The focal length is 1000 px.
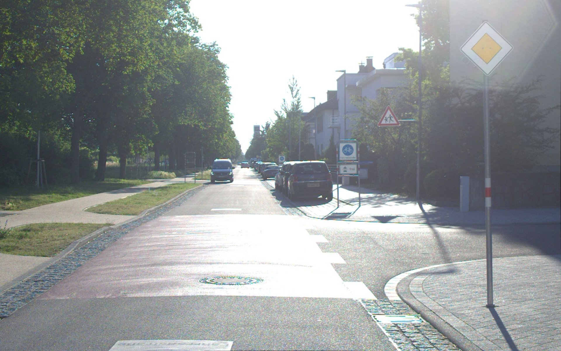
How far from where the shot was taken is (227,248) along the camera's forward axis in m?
17.4

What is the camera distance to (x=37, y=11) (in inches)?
1316

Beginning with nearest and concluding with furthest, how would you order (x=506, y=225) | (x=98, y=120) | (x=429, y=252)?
(x=429, y=252), (x=506, y=225), (x=98, y=120)

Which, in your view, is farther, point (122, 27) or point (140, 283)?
point (122, 27)

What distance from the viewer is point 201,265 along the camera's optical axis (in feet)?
49.1

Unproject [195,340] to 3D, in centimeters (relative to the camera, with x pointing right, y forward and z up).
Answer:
(-74, 895, -149)

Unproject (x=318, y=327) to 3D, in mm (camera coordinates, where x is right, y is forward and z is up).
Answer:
(388, 9693, -1491)

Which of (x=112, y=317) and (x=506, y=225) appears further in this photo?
(x=506, y=225)

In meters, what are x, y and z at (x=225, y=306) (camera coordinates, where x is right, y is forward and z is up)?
(-0.58, 10.99, -1.46)

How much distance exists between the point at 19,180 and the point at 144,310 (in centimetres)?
3327

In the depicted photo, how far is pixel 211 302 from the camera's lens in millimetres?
11238

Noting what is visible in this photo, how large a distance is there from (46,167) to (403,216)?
20.4 m

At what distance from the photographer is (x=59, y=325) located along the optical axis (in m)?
9.90

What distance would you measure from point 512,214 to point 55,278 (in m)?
16.0

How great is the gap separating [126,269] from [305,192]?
26.2 m

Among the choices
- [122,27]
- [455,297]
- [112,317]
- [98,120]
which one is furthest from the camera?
[98,120]

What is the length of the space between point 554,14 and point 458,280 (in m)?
24.7

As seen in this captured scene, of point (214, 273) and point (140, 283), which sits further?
point (214, 273)

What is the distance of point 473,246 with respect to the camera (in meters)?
18.4

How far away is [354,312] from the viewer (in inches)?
422

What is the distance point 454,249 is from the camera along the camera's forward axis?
17.8 metres

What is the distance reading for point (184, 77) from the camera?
2746 inches

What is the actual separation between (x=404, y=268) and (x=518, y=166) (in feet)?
62.7
